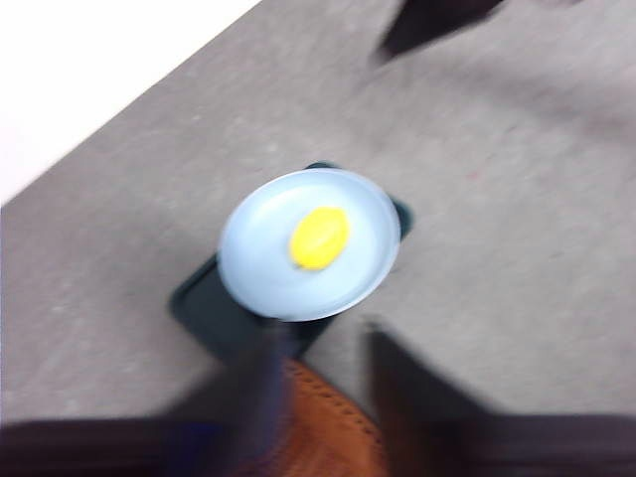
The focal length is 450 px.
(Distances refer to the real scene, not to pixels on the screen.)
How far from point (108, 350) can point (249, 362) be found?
18.62 inches

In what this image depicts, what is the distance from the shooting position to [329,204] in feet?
1.794

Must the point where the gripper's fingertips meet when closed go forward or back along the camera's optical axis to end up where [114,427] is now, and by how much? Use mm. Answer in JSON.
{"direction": "back", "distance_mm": 77}

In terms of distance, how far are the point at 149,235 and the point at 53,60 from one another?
0.914 feet

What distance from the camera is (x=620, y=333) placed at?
0.421 metres

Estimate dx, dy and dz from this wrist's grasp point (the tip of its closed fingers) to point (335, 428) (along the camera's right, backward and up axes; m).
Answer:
(0.008, -0.246, -0.132)

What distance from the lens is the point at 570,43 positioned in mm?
648

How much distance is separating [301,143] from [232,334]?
0.285 m

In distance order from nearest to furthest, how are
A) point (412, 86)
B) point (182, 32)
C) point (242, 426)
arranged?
point (242, 426), point (412, 86), point (182, 32)

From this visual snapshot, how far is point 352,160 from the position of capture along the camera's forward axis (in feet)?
1.958

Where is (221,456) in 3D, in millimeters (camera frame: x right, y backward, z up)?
(-16, -69, -33)

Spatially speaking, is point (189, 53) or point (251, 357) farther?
point (189, 53)

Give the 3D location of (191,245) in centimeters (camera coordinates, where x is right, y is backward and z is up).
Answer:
(-16.8, -56.6, -0.9)

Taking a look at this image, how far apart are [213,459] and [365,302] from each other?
42.1 centimetres

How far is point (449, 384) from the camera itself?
0.288 ft

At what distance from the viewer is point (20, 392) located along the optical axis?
0.495 m

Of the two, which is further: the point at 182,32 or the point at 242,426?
the point at 182,32

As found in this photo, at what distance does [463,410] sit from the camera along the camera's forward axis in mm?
79

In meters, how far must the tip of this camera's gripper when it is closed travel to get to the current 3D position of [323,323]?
0.349

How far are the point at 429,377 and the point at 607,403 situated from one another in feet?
1.277

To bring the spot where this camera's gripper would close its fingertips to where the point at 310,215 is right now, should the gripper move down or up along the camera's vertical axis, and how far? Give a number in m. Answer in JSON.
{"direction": "up", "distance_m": 0.054}

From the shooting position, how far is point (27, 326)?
0.540 meters

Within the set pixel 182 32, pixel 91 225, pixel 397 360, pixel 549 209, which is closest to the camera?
pixel 397 360

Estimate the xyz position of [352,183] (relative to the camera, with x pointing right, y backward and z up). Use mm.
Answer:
(32, -547, 68)

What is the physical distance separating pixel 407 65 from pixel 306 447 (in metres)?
0.547

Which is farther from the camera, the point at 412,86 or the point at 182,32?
the point at 182,32

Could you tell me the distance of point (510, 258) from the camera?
48.1 centimetres
